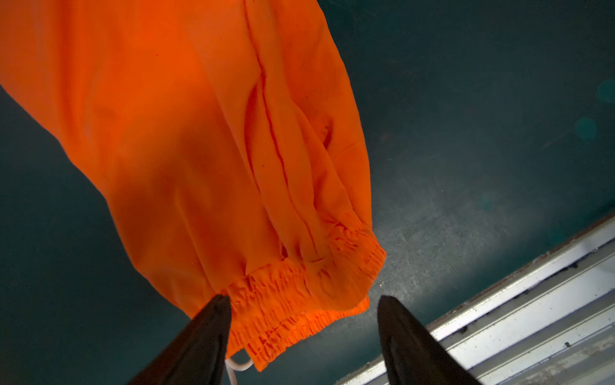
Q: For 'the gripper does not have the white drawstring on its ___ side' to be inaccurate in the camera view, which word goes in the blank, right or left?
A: left
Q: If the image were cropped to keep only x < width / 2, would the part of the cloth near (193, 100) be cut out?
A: no
